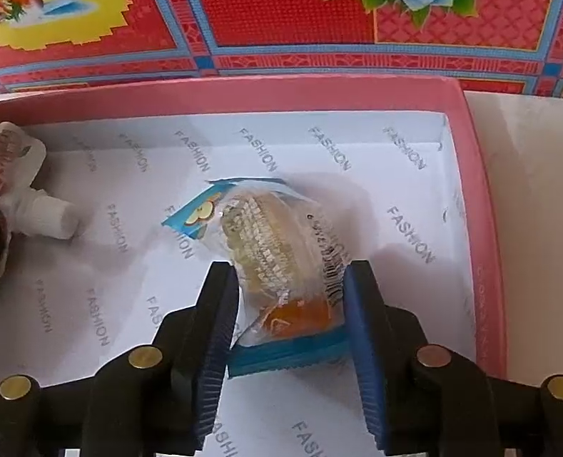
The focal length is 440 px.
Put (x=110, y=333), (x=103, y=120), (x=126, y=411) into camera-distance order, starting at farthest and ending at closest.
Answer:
1. (x=103, y=120)
2. (x=110, y=333)
3. (x=126, y=411)

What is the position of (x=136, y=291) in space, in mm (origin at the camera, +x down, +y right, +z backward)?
(23, -50, -146)

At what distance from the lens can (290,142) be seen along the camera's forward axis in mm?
157

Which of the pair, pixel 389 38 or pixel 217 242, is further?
pixel 389 38

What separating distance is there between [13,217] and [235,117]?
0.331 feet

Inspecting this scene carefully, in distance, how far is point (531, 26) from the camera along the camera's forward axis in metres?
0.13

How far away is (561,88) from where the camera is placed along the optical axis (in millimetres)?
148

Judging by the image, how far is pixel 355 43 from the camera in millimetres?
153

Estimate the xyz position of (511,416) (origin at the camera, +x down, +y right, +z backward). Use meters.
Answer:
(0.036, 0.041, -0.068)

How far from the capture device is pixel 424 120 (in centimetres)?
13.7

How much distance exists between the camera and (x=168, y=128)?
0.537ft

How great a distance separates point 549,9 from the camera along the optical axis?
11.6 centimetres

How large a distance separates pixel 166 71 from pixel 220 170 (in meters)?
0.06

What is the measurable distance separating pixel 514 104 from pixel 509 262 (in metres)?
0.07

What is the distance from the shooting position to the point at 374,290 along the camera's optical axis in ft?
0.34

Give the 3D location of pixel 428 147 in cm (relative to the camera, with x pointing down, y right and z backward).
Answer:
(-2.8, 5.2, -14.5)

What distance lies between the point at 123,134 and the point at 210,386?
121 millimetres

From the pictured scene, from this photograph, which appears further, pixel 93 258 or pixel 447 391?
pixel 93 258

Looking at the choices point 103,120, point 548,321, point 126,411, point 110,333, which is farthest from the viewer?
point 103,120

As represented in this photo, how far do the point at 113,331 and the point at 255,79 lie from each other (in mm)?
99

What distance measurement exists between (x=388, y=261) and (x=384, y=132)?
0.04 metres

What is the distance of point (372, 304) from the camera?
0.324 feet
